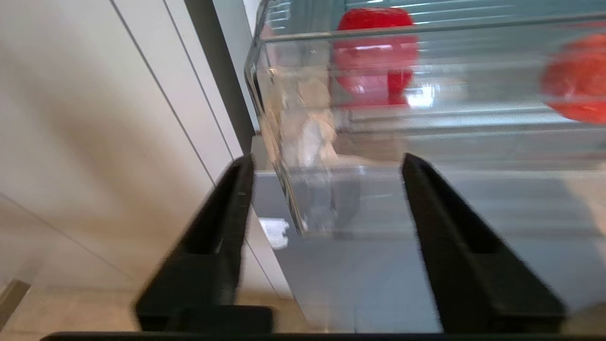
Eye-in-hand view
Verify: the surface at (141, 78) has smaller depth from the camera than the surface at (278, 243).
Yes
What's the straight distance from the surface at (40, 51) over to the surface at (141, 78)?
10.0 cm
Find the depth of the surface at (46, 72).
34.6 cm
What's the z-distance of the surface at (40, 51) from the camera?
32.7 cm
